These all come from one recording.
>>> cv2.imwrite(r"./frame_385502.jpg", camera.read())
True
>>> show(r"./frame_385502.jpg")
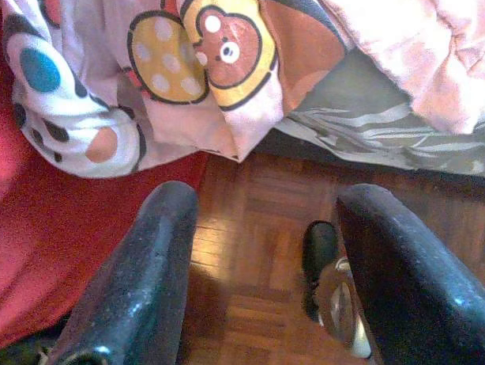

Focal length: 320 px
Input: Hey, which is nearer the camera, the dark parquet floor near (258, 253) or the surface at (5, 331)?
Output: The surface at (5, 331).
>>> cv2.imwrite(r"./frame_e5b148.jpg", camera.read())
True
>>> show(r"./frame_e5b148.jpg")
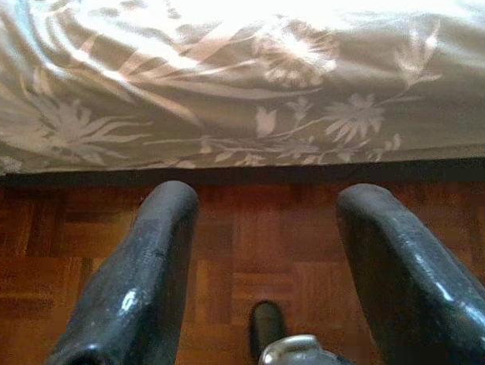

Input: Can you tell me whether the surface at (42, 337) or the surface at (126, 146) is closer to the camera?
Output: The surface at (126, 146).
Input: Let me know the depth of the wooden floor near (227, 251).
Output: Approx. 70 centimeters.
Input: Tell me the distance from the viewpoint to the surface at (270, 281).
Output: Approx. 68 centimeters.
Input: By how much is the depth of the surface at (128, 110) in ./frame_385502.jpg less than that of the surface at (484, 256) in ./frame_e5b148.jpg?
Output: 42 centimeters.
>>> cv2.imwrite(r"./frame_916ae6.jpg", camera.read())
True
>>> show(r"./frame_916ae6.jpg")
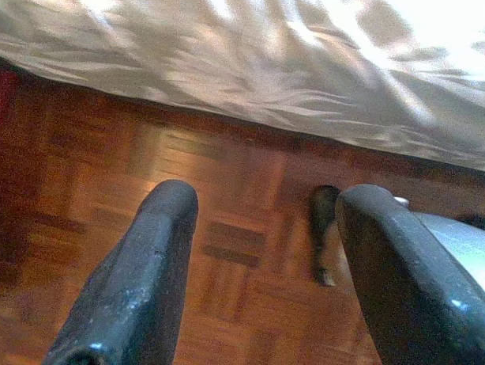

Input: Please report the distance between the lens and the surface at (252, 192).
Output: Approx. 68 centimeters.
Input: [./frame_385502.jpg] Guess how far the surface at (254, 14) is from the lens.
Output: Approx. 21 centimeters.
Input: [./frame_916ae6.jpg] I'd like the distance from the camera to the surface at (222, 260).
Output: Approx. 69 centimeters.
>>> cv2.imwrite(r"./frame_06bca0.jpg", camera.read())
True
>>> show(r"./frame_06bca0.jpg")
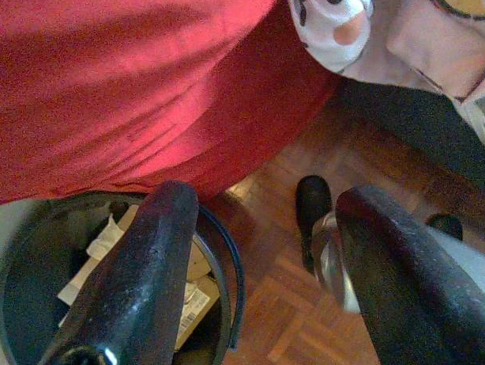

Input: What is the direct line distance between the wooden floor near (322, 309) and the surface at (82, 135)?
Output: Approx. 58 centimeters.
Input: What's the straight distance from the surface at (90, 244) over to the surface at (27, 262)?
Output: Approx. 11 centimeters.
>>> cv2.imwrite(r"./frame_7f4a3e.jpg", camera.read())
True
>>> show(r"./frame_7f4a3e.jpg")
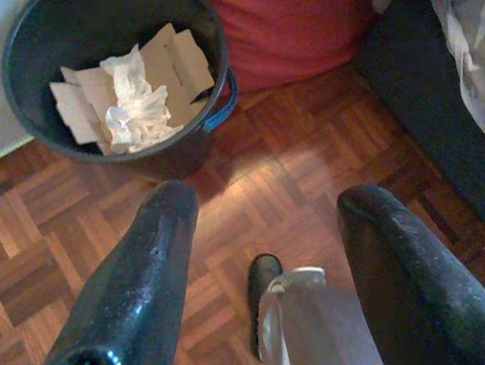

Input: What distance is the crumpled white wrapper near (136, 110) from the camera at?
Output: Approx. 54 centimeters.
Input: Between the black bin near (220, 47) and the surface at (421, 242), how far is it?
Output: Approx. 45 centimeters.
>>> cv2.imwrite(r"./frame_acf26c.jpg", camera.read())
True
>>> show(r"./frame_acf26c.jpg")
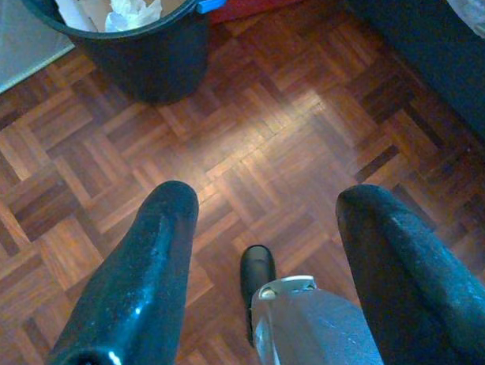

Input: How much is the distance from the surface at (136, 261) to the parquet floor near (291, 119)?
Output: Approx. 66 centimeters.
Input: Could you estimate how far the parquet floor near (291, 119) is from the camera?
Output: Approx. 70 centimeters.
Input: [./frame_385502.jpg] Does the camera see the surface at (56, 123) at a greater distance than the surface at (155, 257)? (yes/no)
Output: Yes.
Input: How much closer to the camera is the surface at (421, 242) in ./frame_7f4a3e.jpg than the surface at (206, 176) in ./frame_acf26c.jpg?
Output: 61 centimeters.
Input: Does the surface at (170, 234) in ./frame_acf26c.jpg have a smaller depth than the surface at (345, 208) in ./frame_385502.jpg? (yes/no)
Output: Yes.
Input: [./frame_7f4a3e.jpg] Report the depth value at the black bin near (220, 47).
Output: Approx. 46 centimeters.
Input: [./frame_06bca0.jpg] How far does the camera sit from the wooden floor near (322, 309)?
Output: Approx. 63 centimeters.
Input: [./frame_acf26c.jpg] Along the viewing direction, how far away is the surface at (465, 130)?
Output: Approx. 69 centimeters.
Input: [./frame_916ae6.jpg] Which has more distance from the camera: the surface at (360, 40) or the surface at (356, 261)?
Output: The surface at (360, 40).
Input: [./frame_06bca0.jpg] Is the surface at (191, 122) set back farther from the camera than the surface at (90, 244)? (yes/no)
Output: No.
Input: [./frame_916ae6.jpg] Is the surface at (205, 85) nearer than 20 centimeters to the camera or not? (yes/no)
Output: No.
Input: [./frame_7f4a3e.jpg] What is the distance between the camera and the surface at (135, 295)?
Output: Approx. 6 centimeters.
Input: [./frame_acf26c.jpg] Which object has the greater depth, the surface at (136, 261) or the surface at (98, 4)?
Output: The surface at (98, 4).
